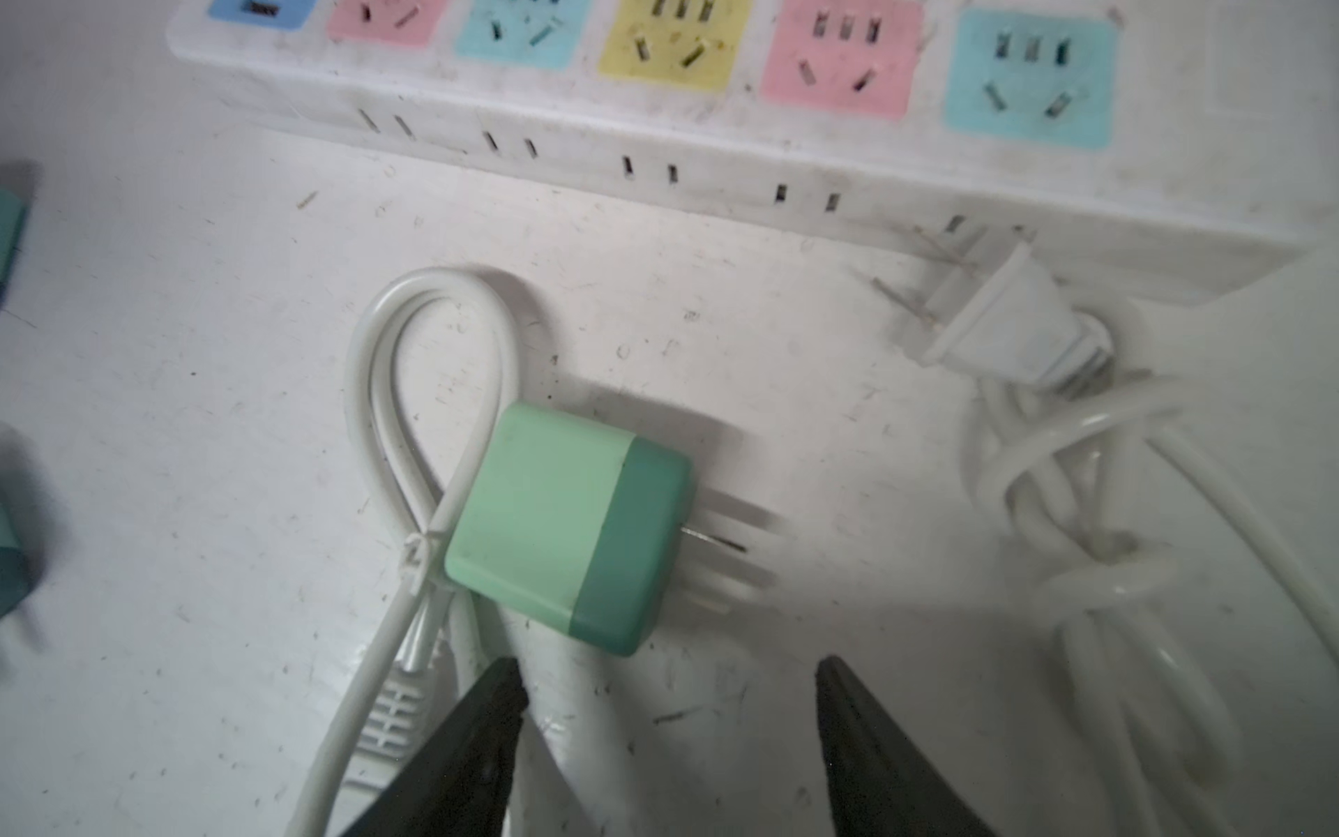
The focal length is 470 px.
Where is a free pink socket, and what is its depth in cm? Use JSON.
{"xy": [844, 56], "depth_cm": 11.3}
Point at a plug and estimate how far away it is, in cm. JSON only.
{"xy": [997, 323], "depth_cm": 10.2}
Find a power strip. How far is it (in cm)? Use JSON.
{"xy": [1132, 129], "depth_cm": 10.0}
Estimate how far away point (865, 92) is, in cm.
11.0
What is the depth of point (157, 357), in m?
0.150
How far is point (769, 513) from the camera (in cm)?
11.9
